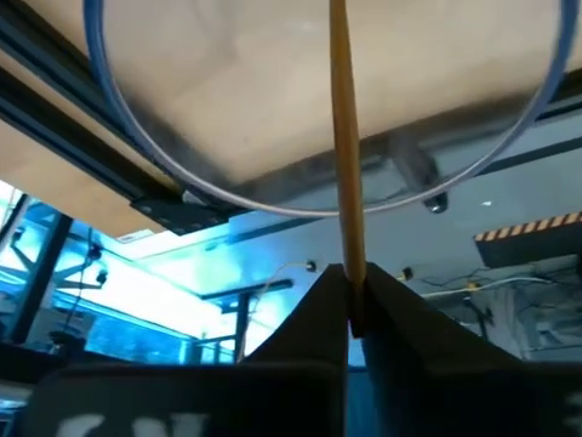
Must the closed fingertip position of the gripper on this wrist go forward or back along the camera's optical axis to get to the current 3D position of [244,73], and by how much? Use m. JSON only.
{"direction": "forward", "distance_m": 0.138}

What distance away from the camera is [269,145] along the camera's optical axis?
30.0 centimetres

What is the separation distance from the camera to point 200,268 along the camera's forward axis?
2.503 metres

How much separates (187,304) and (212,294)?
28.6 centimetres

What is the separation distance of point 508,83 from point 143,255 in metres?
2.372

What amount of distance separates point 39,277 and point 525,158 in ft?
6.688

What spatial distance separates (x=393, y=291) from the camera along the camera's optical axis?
0.082 metres

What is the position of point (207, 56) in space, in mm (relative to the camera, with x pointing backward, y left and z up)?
(-237, 50, 97)

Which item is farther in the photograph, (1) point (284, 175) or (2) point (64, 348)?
(2) point (64, 348)

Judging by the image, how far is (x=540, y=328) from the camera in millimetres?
2626

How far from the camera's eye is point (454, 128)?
270 millimetres

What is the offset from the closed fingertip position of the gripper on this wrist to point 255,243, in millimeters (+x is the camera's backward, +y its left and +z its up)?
(-2101, 212, -120)

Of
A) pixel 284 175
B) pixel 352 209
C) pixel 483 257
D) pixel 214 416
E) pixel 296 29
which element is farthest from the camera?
pixel 483 257

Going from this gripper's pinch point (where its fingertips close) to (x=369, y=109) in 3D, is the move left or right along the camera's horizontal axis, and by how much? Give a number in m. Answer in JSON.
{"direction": "right", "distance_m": 0.038}

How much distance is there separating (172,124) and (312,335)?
25.4 cm

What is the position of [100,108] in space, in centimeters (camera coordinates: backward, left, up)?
(-25.5, 12.2, 7.0)

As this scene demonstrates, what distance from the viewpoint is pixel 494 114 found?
259 millimetres

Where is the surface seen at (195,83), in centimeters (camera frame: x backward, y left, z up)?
(-25.4, 6.1, 8.7)

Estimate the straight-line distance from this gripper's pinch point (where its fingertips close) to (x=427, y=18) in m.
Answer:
0.171

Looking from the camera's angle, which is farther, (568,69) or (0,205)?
(0,205)

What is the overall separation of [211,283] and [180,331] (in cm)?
114.9

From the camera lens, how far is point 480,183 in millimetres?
1684

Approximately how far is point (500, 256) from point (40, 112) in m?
2.461

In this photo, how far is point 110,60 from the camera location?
240mm

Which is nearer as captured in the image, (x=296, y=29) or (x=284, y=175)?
(x=296, y=29)

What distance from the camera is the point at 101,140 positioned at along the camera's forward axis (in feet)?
0.979

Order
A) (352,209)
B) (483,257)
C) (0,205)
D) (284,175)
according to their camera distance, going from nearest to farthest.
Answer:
(352,209) → (284,175) → (0,205) → (483,257)
